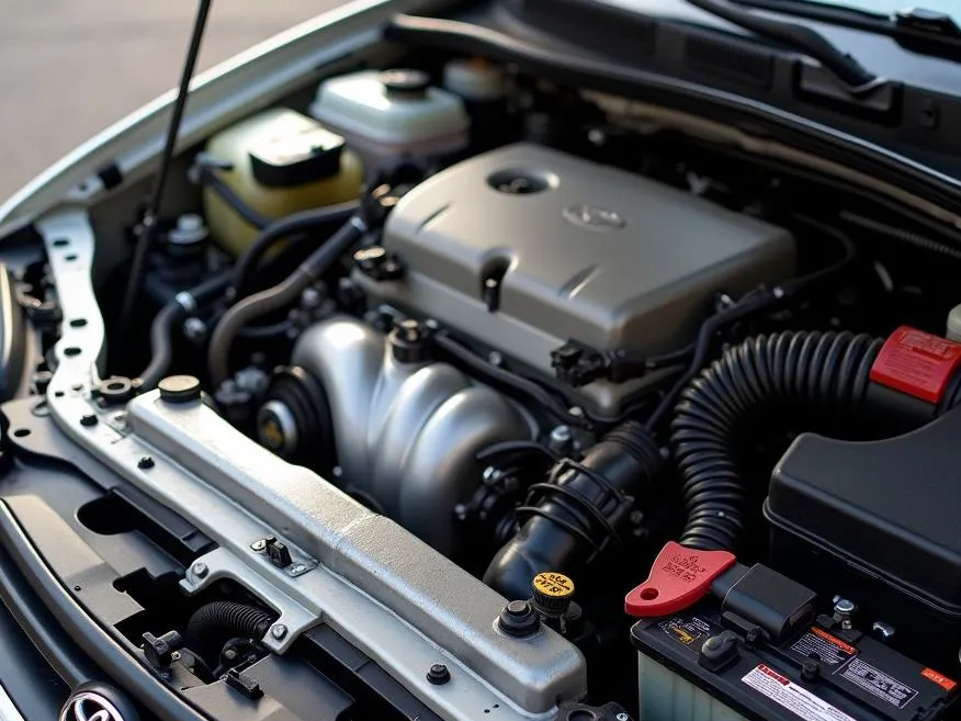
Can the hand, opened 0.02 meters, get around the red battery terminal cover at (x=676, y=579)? No
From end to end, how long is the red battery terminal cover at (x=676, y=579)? About 0.09 meters
